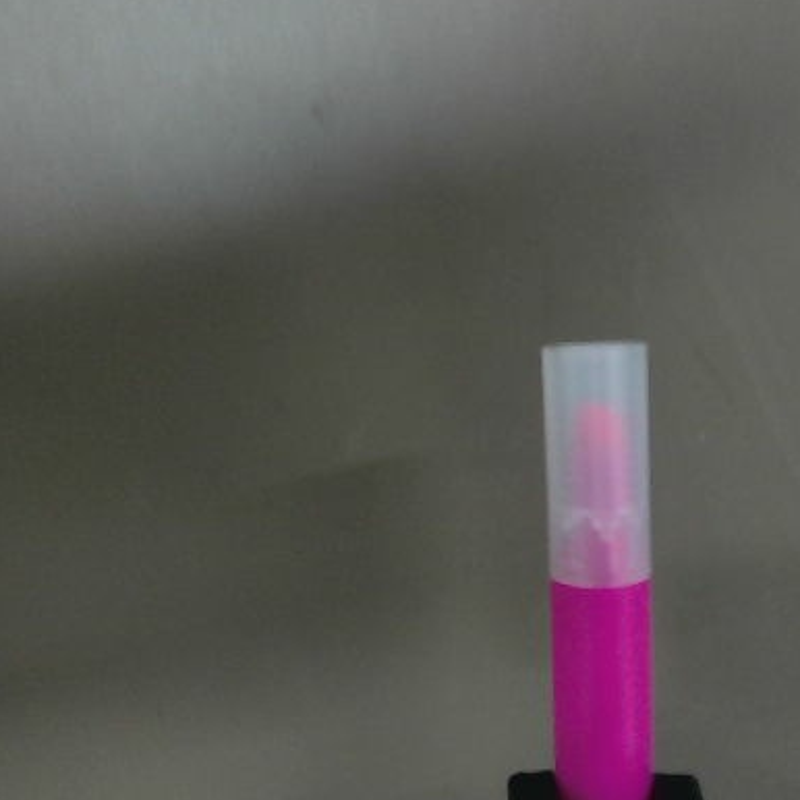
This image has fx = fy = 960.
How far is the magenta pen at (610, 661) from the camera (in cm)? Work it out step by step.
Physical span: about 1.4 cm
Edges: (555, 663), (650, 661)
Apparent span = sqrt((650 - 555)^2 + (663 - 661)^2) = 95 px
Depth = focal length * physical span / apparent span = 960 * 1.4 / 95 = 14.1 cm
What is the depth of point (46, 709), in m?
0.19
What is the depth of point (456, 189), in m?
0.17
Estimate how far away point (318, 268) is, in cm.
17.4
